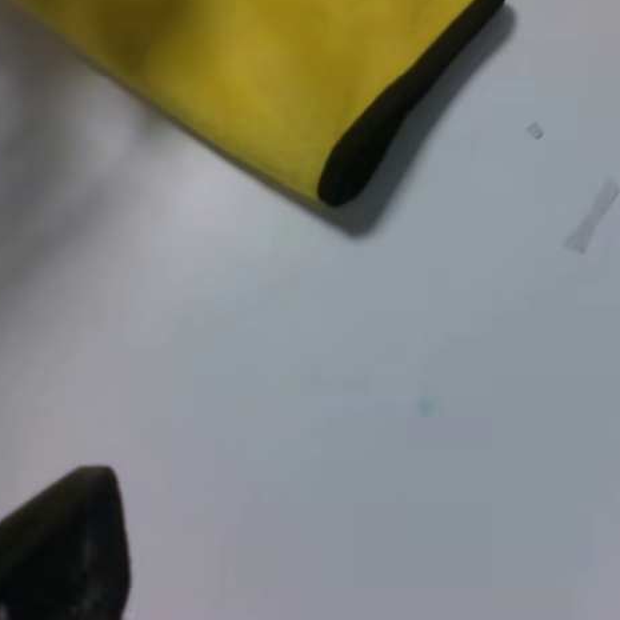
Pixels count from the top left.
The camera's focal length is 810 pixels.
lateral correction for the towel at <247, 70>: left
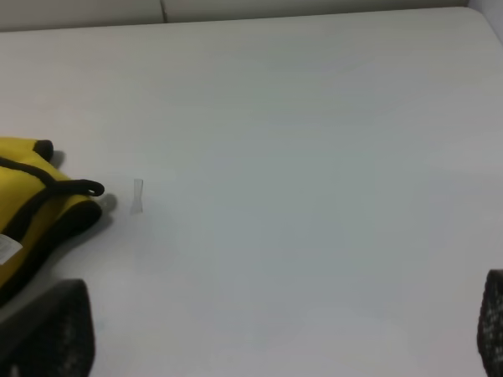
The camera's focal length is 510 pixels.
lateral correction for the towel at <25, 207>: left
